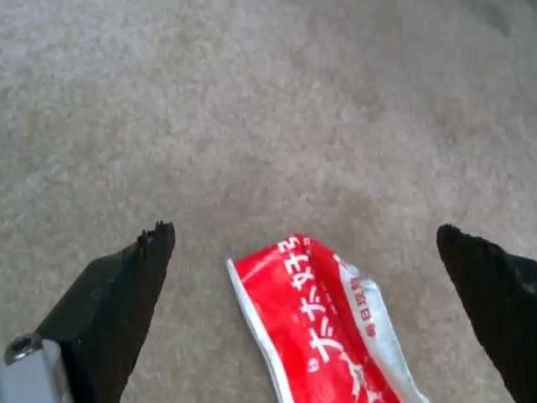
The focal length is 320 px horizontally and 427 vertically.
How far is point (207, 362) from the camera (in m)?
0.225
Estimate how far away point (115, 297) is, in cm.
8.3
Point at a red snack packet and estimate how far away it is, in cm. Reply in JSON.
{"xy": [317, 319], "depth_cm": 24.3}
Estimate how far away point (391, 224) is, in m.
0.321
